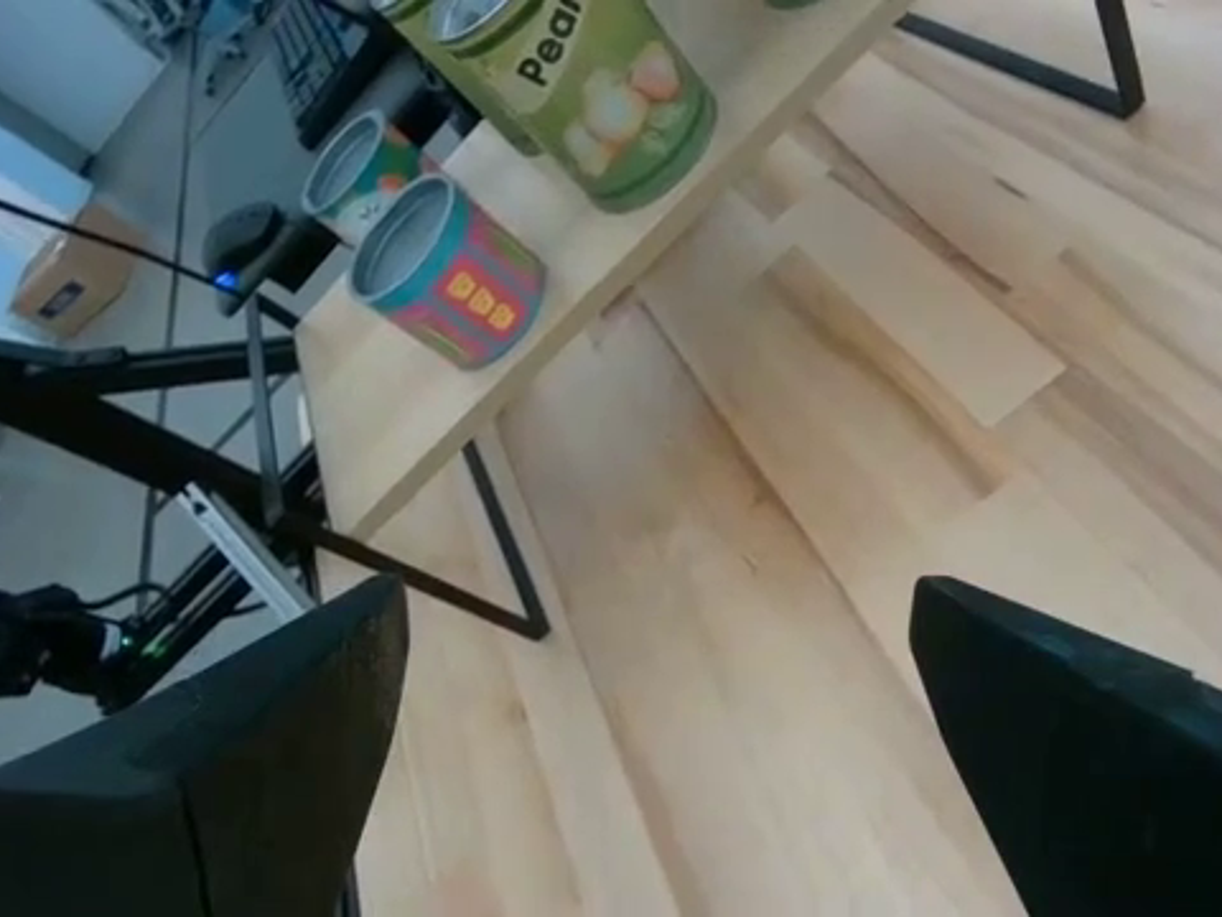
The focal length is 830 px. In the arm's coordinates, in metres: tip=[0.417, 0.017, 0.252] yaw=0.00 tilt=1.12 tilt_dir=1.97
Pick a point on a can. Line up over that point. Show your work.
Can: pixel (444, 271)
Spot straight below the gripper: (1107, 877)
Error right in the picture ≈ -0.133 m
Error up in the picture ≈ 0.206 m
Picture right, in the arm's axes = (cos(yaw), sin(yaw)) = (cos(0.00), sin(0.00)) = (1.000, 0.000)
Picture up, in the arm's axes = (-sin(yaw), cos(yaw)) = (0.000, 1.000)
Move = error right × picture right + error up × picture up = -0.133 × (1.000, 0.000) + 0.206 × (0.000, 1.000) = (-0.133, 0.206) m
Target = tip + move = (0.417, 0.017) + (-0.133, 0.206) = (0.284, 0.223) m
Length of the move = √((-0.133)² + 0.206²) = 0.245 m
Lined up before the move (within 0.02 m)? 0.245 ≥ 0.02, so no
